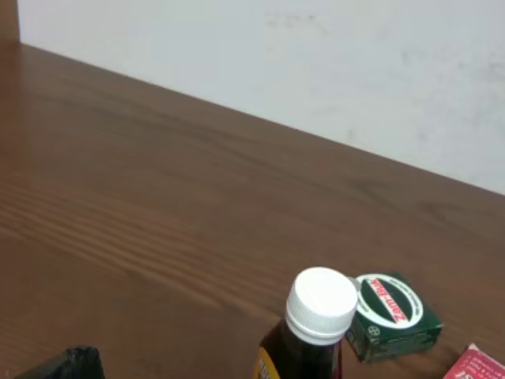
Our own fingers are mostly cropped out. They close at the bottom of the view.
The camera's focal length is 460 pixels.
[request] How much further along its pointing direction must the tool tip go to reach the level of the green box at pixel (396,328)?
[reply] 17.5 centimetres
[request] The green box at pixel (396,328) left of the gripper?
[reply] No
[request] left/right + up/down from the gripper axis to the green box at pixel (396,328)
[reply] 5.8 centimetres to the right; 14.2 centimetres down
